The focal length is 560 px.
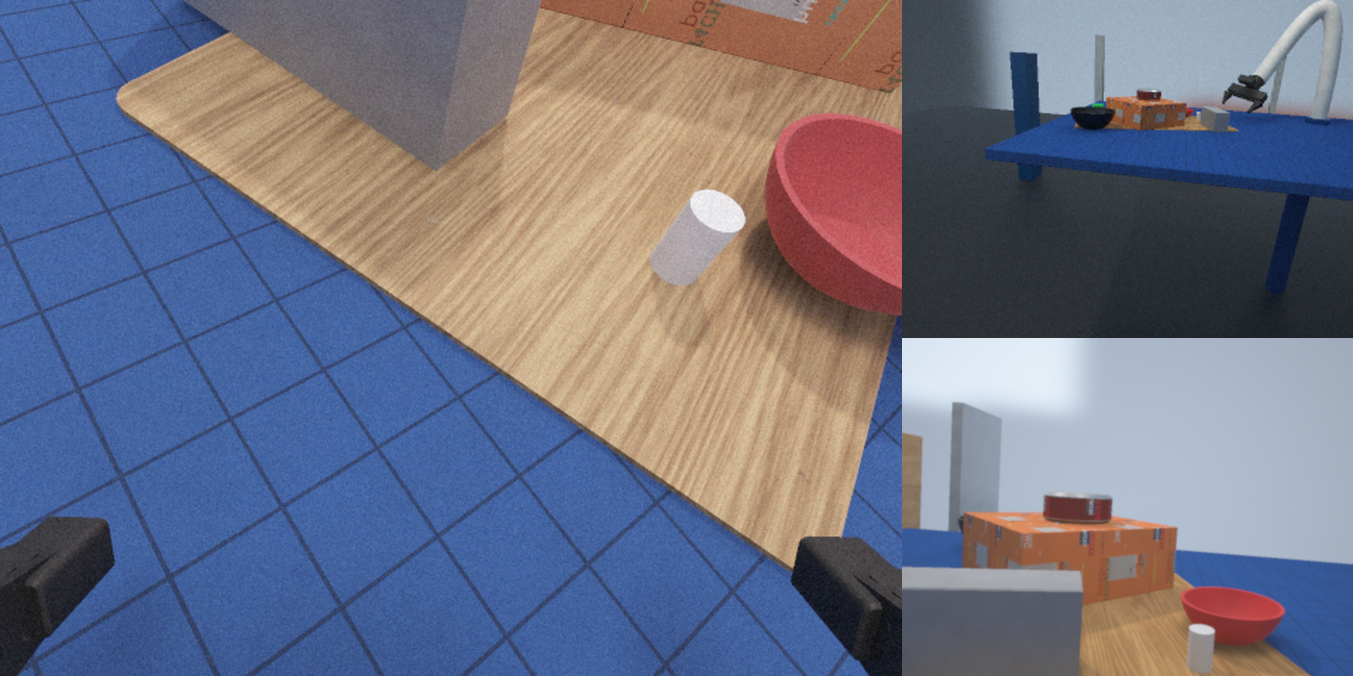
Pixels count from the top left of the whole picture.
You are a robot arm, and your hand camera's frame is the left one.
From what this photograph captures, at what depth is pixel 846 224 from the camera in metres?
0.22

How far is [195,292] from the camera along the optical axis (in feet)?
0.54

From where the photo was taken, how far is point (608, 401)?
16.5 centimetres

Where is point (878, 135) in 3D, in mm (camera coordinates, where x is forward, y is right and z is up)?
(212, 161, 76)

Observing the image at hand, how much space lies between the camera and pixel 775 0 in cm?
25.7

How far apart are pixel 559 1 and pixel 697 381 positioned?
7.88 inches

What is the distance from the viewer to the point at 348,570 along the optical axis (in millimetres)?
132

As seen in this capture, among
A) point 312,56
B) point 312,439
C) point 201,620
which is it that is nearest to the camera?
point 201,620

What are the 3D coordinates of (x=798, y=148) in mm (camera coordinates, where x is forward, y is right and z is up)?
(210, 130, 71)

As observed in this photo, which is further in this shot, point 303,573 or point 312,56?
point 312,56

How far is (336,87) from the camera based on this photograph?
20.4 cm

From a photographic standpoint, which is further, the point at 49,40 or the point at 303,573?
the point at 49,40

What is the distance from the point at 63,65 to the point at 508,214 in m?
0.17

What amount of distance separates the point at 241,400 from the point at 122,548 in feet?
0.14

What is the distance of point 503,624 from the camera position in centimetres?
13.2

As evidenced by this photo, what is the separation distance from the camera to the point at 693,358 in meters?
0.18

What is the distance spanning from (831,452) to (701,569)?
5.9cm
